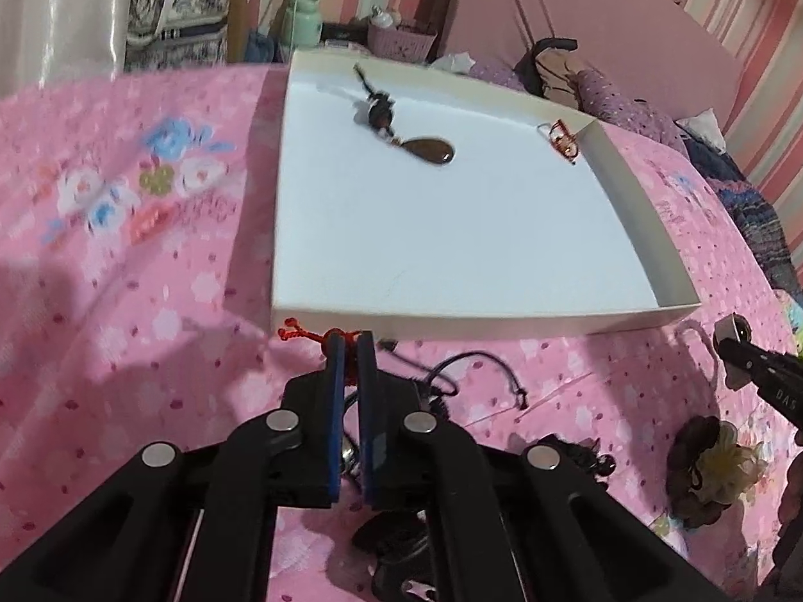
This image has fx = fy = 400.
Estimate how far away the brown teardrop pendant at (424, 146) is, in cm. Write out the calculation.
Physical size: about 4.0 cm
Endpoints: (404, 140), (453, 156)
Apparent size = sqrt((453 - 404)^2 + (156 - 140)^2) = 52 px
Distance from the camera = focal length * physical size / apparent size = 400 * 4.0 / 52 = 30.8 cm
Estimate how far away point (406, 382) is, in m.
0.095
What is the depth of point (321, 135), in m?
0.289
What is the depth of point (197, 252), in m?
0.204
